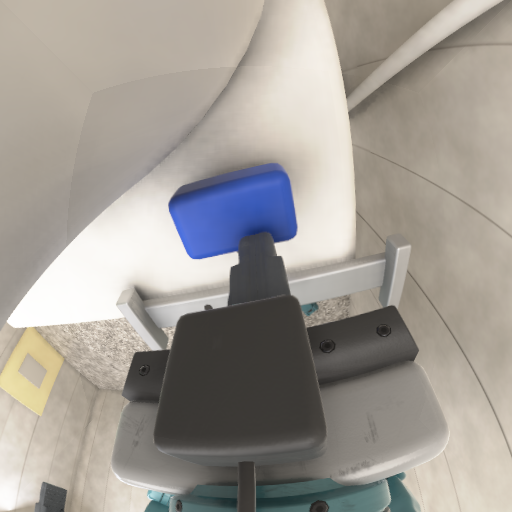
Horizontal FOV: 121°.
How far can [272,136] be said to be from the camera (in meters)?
0.167

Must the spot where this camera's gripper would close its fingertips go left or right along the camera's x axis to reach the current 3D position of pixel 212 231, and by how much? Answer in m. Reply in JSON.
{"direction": "left", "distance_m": 0.030}

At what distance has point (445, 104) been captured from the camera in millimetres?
296

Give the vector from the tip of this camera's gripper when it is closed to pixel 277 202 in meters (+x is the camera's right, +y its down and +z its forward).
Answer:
(0.011, -0.030, -0.016)

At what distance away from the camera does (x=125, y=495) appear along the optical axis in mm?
1119

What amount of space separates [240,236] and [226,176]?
40 millimetres

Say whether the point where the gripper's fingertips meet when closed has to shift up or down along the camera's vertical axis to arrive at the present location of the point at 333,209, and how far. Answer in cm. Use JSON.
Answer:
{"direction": "up", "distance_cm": 3.8}

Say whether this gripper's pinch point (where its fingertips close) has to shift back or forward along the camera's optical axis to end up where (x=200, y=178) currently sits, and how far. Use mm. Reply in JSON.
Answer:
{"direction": "forward", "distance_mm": 25}

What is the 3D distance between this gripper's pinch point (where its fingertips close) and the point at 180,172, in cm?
9.2

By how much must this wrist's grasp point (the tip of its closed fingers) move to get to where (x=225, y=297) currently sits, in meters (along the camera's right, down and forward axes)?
(-0.033, 0.044, 0.079)

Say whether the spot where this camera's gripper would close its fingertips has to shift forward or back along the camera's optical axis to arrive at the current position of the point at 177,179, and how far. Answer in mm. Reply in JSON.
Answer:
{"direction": "forward", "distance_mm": 24}

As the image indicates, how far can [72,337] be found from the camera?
5.116ft

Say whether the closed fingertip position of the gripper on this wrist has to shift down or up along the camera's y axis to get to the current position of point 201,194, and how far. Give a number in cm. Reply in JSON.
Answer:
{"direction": "up", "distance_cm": 3.4}

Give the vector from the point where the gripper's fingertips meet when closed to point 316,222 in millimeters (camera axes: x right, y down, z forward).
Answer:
(52, -27, 52)

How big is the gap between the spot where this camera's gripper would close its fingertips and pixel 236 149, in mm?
82

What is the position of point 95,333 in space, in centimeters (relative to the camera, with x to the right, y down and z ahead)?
(-123.7, 59.7, 151.1)

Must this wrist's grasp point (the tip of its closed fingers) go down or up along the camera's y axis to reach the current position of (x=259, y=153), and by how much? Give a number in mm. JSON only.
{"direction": "up", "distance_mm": 76}

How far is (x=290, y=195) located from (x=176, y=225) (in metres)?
0.075

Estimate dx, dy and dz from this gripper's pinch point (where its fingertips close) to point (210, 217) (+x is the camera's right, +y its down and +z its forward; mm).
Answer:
(-30, -21, -12)
